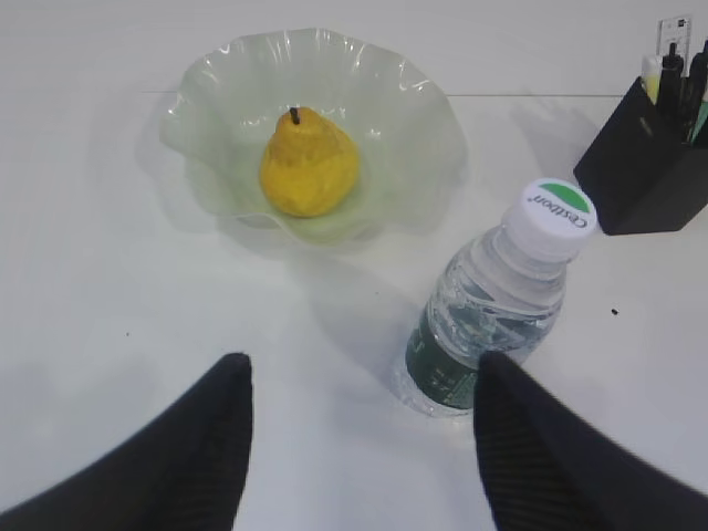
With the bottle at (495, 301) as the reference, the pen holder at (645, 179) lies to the right in the picture.
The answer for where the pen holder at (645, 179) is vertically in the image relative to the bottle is up.
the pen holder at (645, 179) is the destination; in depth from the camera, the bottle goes farther
